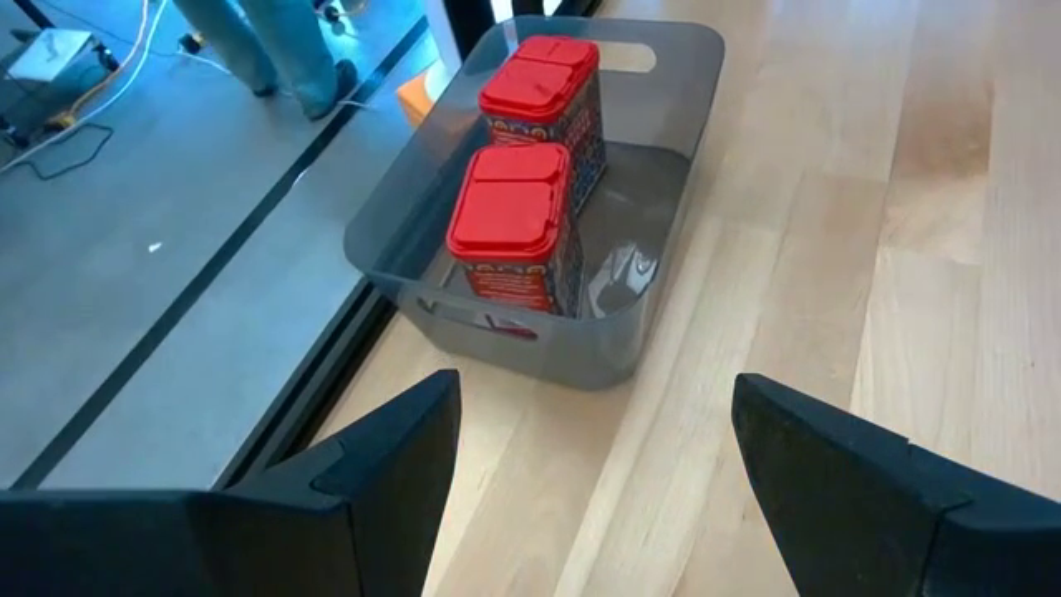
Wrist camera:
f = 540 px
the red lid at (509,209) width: 5 centimeters
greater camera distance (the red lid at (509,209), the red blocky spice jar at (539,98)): The red blocky spice jar
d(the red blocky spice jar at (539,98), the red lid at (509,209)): 7 centimeters
